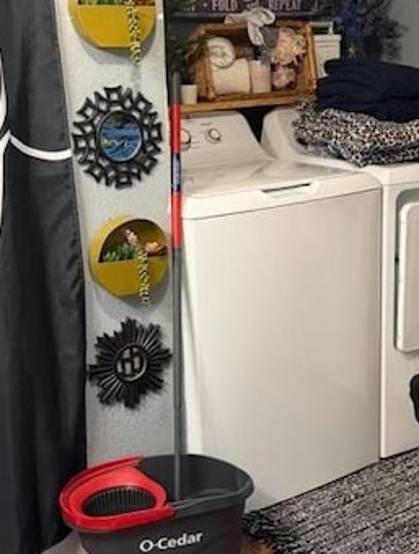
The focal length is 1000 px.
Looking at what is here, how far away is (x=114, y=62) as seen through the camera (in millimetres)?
2394

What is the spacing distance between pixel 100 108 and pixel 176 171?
0.81 ft

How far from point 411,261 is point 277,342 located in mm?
508

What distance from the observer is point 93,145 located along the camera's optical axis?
2.40m

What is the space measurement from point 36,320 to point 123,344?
0.27 metres

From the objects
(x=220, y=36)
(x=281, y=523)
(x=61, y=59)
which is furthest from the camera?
(x=220, y=36)

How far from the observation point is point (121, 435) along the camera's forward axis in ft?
8.49

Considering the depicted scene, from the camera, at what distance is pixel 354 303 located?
2885 millimetres

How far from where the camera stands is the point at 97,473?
97.4 inches

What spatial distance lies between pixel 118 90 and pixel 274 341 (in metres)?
0.80

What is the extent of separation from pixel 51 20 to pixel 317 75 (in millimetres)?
1351

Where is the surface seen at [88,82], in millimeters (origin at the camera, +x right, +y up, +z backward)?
(-280, 454, -2365)

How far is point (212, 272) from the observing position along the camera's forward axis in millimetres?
2588

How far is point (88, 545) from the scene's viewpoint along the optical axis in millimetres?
2362

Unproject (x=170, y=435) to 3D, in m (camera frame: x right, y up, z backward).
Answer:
(-0.10, -0.43, -2.69)

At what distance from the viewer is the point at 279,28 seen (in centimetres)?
335

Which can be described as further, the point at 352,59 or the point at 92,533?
the point at 352,59

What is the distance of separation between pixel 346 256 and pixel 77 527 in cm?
107

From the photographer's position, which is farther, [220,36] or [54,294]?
[220,36]

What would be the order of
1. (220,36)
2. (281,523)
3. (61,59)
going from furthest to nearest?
(220,36)
(281,523)
(61,59)

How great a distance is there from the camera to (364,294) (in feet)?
9.53

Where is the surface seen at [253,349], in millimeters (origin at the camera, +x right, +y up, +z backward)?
(120, -196, -2695)

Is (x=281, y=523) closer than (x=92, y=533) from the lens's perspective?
No
